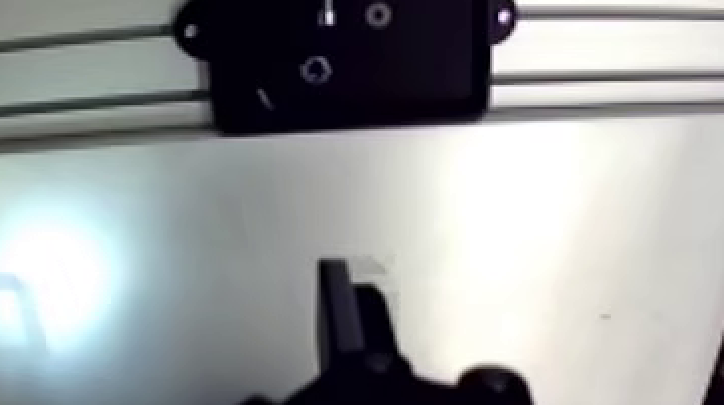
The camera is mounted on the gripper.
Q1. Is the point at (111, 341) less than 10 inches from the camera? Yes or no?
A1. No.

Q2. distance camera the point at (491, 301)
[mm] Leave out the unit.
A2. 646

